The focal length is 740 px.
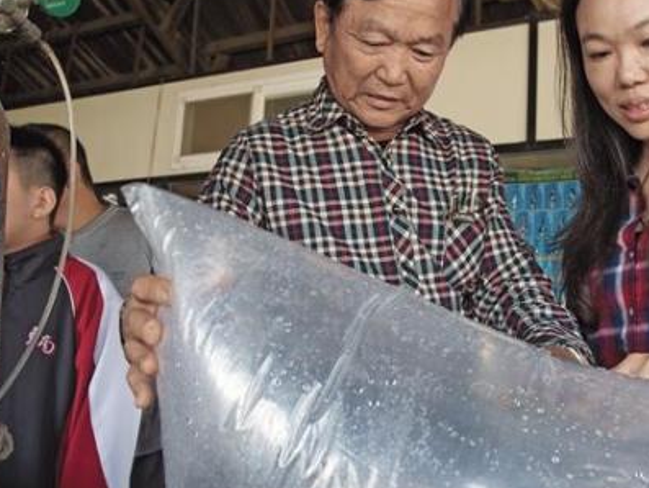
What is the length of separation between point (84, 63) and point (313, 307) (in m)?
6.14

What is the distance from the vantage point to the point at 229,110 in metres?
5.33

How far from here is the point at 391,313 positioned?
82cm

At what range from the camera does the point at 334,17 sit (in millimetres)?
1562

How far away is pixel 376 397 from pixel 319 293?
0.15 metres

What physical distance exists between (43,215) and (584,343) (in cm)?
196

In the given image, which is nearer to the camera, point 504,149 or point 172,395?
point 172,395

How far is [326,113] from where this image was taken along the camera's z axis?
1.67 meters

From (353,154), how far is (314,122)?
121 mm

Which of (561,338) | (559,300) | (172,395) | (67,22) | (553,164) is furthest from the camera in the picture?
(67,22)

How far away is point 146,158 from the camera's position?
559 cm

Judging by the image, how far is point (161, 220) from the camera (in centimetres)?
92

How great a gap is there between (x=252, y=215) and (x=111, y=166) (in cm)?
446

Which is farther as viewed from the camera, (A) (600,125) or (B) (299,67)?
(B) (299,67)

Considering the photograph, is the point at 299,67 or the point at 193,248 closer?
the point at 193,248

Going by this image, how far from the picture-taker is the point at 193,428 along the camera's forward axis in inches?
32.5

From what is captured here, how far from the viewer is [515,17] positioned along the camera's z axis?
15.9ft

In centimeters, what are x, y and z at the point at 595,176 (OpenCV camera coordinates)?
(53, -13, 141)

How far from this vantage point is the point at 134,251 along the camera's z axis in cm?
273

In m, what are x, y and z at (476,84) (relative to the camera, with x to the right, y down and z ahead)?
(0.91, -0.93, 4.38)

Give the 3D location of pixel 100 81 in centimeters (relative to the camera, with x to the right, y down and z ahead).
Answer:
(-181, -131, 624)

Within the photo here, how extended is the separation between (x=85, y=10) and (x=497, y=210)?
17.1 feet

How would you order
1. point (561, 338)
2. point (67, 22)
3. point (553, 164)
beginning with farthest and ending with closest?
point (67, 22), point (553, 164), point (561, 338)
